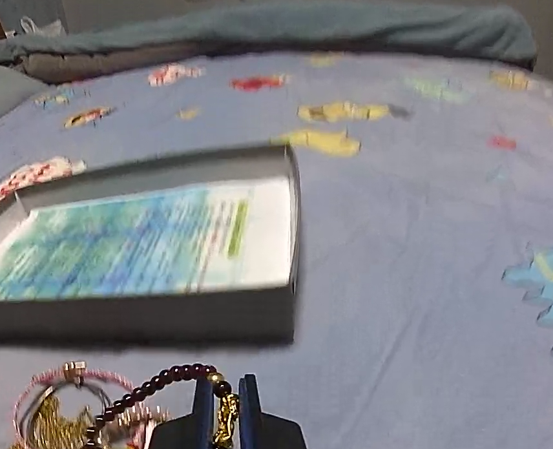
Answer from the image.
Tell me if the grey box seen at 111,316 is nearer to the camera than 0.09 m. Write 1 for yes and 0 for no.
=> 0
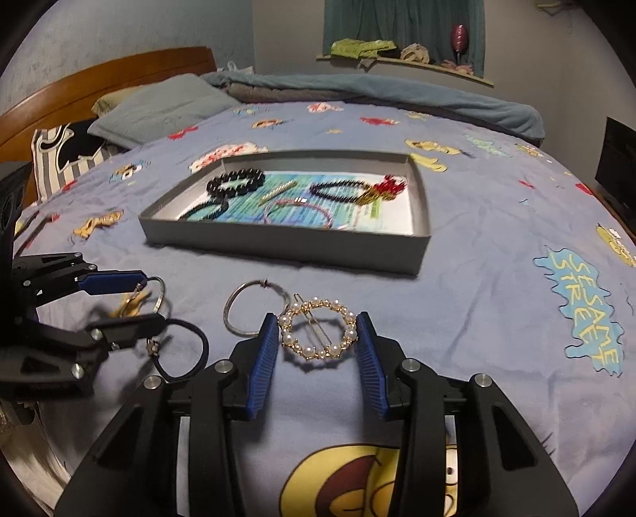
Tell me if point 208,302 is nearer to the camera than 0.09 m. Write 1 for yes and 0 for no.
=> 0
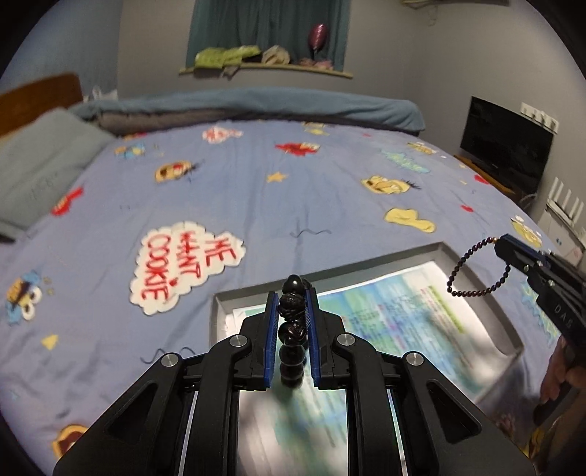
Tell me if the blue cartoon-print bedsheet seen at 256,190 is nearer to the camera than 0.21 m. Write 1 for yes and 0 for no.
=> 0
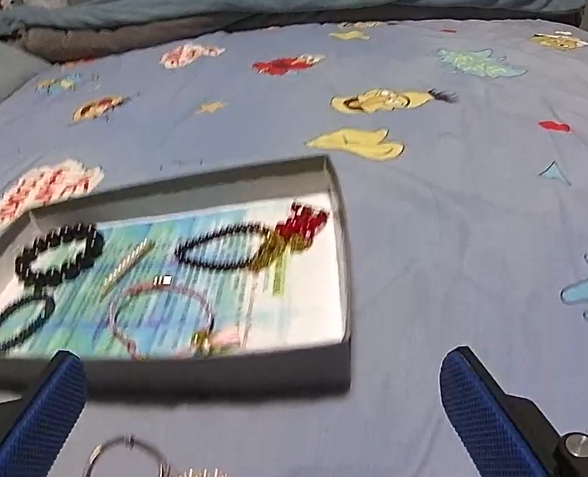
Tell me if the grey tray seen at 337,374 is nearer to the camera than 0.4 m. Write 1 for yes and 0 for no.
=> 1
